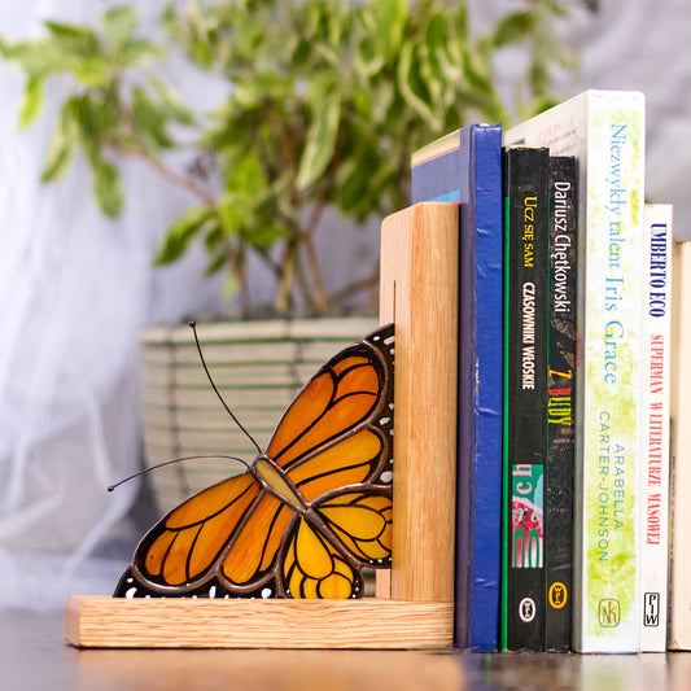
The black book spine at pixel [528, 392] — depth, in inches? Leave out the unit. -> 24.0
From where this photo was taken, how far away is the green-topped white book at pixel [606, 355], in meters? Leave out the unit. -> 0.611
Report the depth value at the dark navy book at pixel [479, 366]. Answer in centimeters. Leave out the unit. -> 60.9
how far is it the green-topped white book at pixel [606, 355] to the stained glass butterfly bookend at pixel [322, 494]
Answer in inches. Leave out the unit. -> 5.4
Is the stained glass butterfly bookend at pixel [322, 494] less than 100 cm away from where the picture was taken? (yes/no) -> yes
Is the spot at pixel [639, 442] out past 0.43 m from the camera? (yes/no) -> yes
